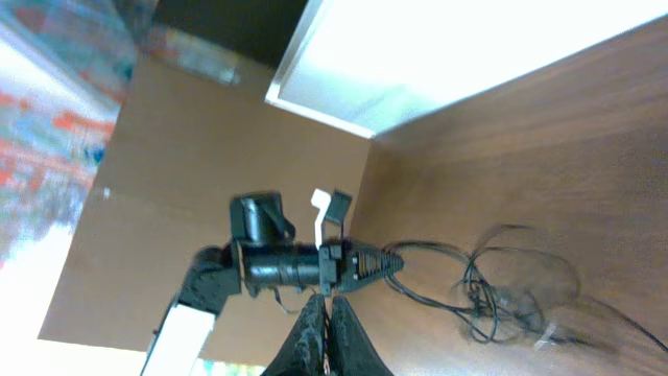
Question: Depth of the surface at (460, 330) from the viewer in inches?
Answer: Around 23 inches.

Question: how far away is the surface at (282, 312) from the camera in this shot
[inches]
Answer: I'd estimate 42 inches.

Question: Which of these is closer to the viewer: the surface at (532, 49) or the surface at (303, 184)?
Answer: I'd say the surface at (532, 49).

Question: How far off is the surface at (413, 146) from whoever took this picture in inches?
Answer: Its depth is about 36 inches.

Question: Quick one: depth of the surface at (209, 203) in inches?
Answer: Its depth is about 41 inches.

Question: What is the depth value of the surface at (61, 179) in inches?
Answer: Estimated at 43 inches.

